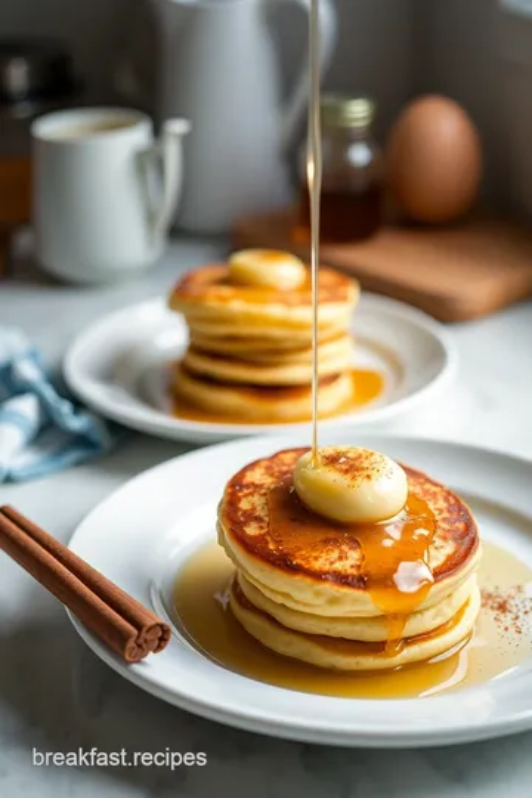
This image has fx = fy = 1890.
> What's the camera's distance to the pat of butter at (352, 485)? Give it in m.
Roughly 0.703 metres
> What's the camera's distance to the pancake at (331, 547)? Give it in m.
Roughly 0.697 metres
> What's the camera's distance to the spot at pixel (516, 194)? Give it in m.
Roughly 1.121 metres
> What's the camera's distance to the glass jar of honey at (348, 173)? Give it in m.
Roughly 1.065 metres
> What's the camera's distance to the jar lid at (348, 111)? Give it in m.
Roughly 1.053 metres
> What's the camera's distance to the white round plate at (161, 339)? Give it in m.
Roughly 0.969 metres
